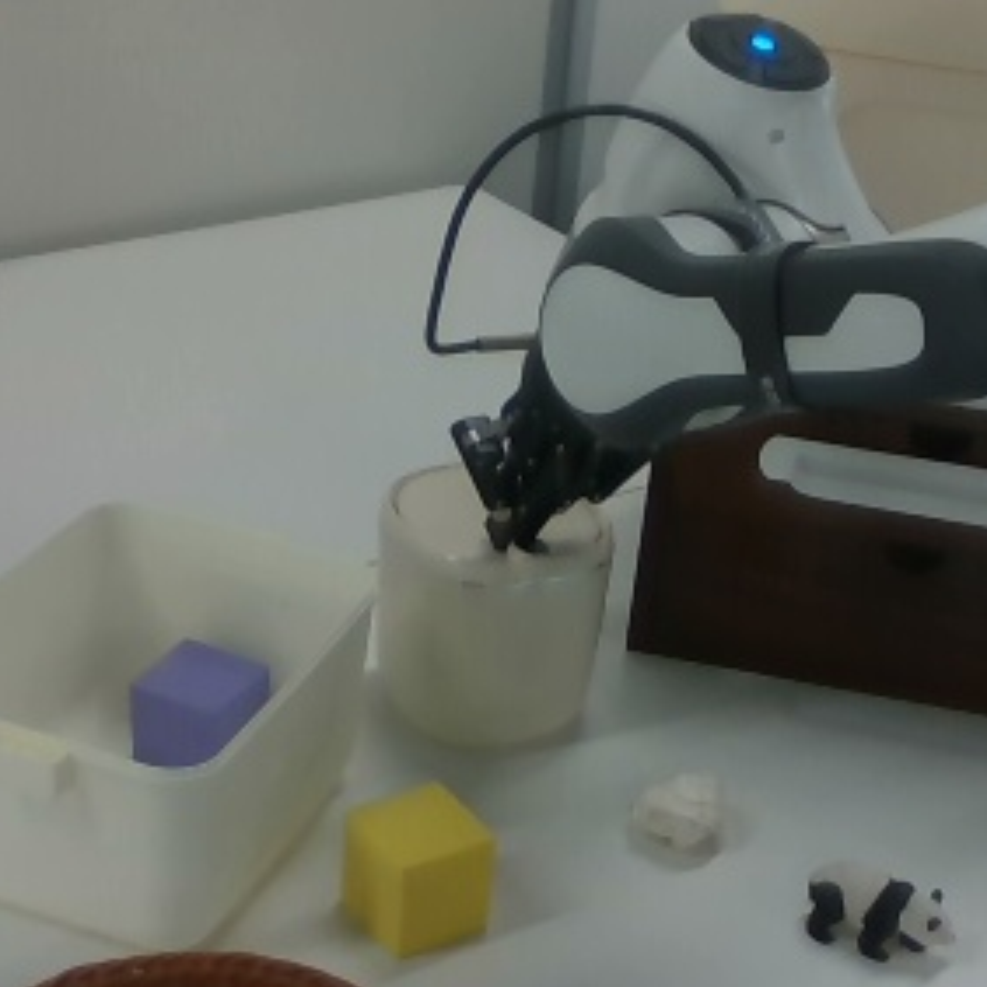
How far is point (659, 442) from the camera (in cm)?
120.2
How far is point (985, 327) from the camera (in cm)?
79.0
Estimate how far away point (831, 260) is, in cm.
83.1
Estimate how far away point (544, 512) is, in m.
1.225
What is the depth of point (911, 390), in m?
0.819
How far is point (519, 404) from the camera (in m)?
1.143
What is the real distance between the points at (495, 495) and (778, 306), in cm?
35.9
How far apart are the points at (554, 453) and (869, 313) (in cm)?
35.9
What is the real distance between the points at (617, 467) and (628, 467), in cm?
0.7
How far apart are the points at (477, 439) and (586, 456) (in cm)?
6.5
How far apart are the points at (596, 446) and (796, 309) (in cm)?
33.2
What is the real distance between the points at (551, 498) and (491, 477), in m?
0.057
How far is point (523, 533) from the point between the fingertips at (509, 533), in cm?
0.8
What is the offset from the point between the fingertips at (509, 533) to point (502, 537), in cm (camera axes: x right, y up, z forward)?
-0.4, -0.3, -1.7
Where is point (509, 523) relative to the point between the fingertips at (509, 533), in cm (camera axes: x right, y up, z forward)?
0.0, 0.4, -2.7
